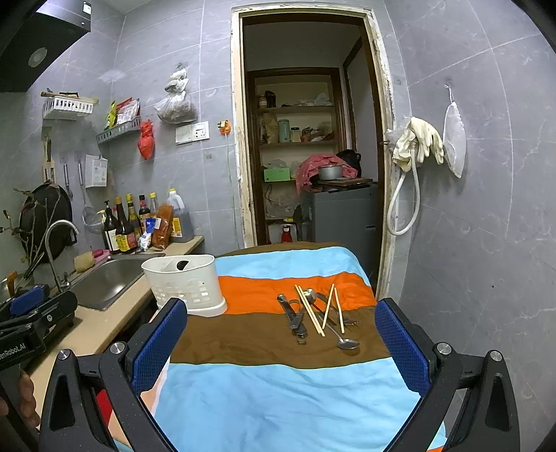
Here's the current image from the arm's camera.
### If you measured from the camera, how much farther would point (x=357, y=55) be than point (x=317, y=410)?
A) 1146 millimeters
B) 551 millimeters
C) 1654 millimeters
D) 794 millimeters
A

### how far apart point (x=357, y=55) and point (x=162, y=341)
A) 1151 millimeters
B) 3774 millimeters
C) 6834 millimeters
D) 2084 millimeters
D

### Judging by depth only, is point (x=135, y=101) nearer to the viewer than point (x=337, y=100)?
A) Yes
B) No
A

